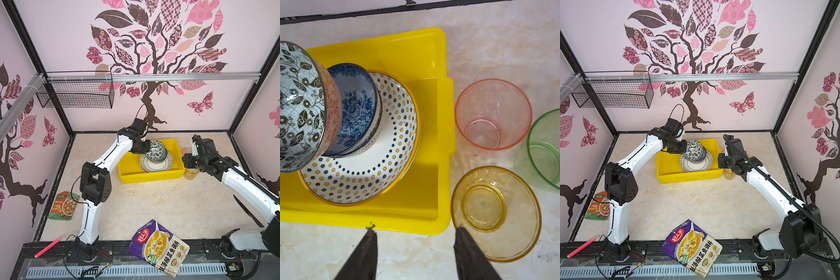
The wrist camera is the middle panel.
Prompt: Depth to the blue floral bowl near <354, 107>, please.
(A) 28.1 centimetres
(B) 13.0 centimetres
Response: A

Prompt: side-to-side offset of the blue floral bowl near <354, 107> from fingertips
(A) left: 9.0 centimetres
(B) right: 9.0 centimetres
Response: A

Prompt: Could you tell me how far to the left or right the yellow plastic bin near <304, 213> is from the fingers?
(A) left: 12.9 centimetres
(B) right: 12.9 centimetres
Response: A

Prompt: What is the distance between the camera and the yellow plastic bin near <304, 213>?
(A) 21.7 centimetres
(B) 13.0 centimetres
Response: A

